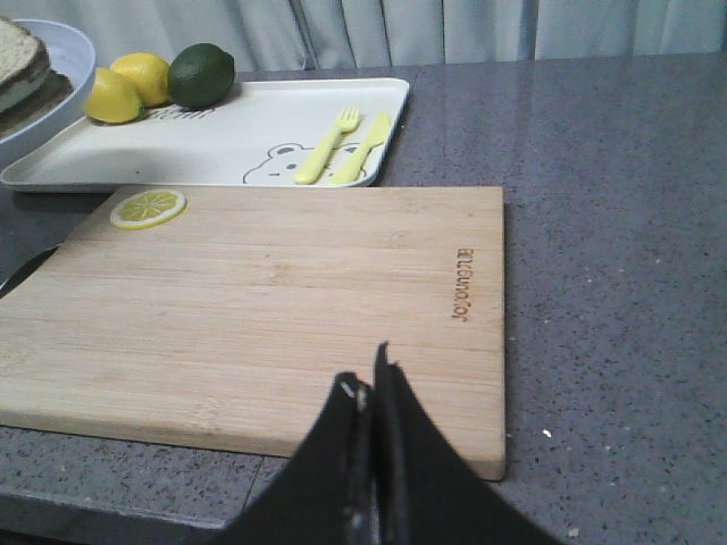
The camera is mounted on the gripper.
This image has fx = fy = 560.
Of the spot at pixel x=675, y=144 and the spot at pixel x=51, y=403, the camera is farther from the spot at pixel x=675, y=144.
The z-distance from the camera to the spot at pixel x=158, y=136 is 62cm.
Of the two, the spot at pixel x=151, y=164 and the spot at pixel x=314, y=307, the one nearest the camera is the spot at pixel x=314, y=307.
The spot at pixel x=661, y=220 lies at roughly 40cm from the camera.
